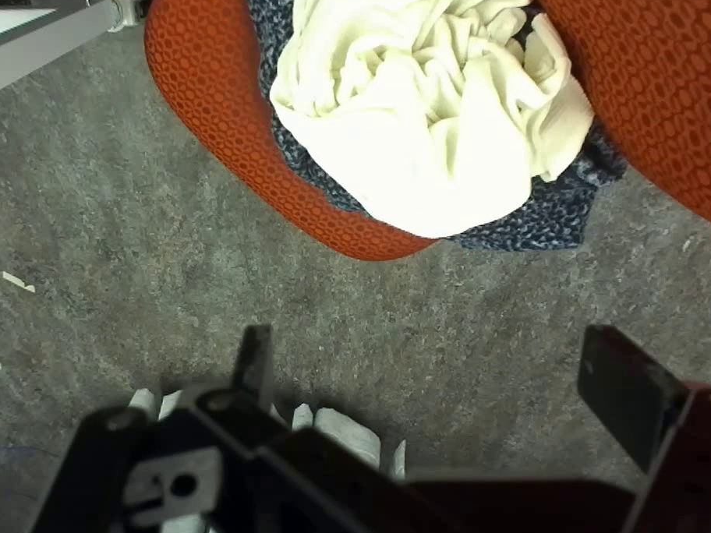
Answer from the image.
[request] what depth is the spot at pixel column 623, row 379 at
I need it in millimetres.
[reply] It's about 142 mm away.
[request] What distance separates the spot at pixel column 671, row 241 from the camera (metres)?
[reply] 1.368 m.
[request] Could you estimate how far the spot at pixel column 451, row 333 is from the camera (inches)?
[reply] Around 61.3 in.
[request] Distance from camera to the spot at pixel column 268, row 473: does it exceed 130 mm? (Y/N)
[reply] N
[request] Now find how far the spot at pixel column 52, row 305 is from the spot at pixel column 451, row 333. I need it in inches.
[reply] Roughly 45.7 in.
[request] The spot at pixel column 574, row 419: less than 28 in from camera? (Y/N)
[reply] N
